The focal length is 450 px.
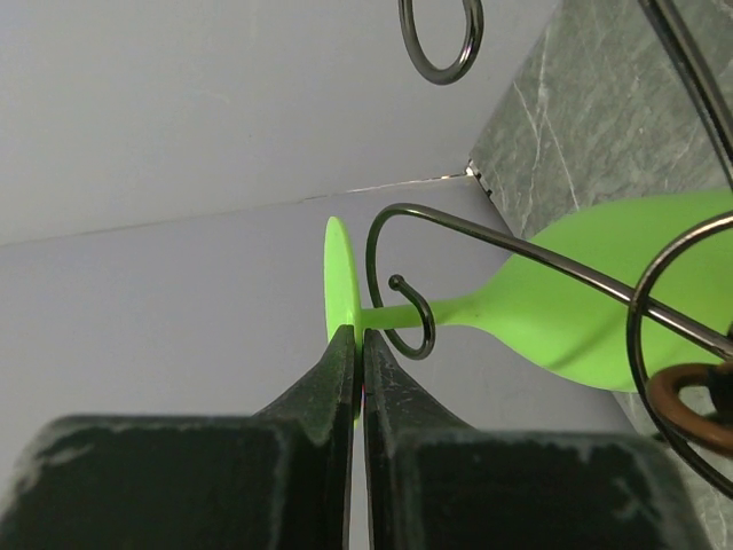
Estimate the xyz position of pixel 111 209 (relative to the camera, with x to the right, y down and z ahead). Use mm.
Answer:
(-249, -68, 437)

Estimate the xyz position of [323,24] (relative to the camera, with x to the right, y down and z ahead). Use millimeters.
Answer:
(-34, -209, 368)

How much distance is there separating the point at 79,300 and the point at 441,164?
0.45m

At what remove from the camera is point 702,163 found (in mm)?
356

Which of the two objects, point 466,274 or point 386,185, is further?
point 386,185

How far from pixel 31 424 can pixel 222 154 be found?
283 millimetres

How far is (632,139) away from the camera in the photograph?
0.40 metres

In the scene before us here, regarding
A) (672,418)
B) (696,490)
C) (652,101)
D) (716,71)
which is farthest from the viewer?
(696,490)

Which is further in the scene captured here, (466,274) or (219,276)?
(466,274)

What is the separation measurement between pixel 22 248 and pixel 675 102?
1.958 feet

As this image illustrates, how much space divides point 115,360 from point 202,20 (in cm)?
29.0

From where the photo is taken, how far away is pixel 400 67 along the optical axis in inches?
17.20

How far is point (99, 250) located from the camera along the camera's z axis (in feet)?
1.45

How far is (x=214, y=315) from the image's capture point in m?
0.44

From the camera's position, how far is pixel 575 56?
43.7cm

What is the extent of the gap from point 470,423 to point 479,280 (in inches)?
7.00

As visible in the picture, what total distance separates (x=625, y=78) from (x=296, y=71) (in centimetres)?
29.5

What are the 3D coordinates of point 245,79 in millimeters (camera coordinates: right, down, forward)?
(-102, -170, 382)

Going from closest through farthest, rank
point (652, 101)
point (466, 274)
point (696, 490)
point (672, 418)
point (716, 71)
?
point (672, 418), point (716, 71), point (652, 101), point (696, 490), point (466, 274)

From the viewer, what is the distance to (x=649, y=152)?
391mm

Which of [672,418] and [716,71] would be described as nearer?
[672,418]

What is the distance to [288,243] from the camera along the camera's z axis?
0.51 meters

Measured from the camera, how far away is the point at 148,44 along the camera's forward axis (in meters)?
0.33
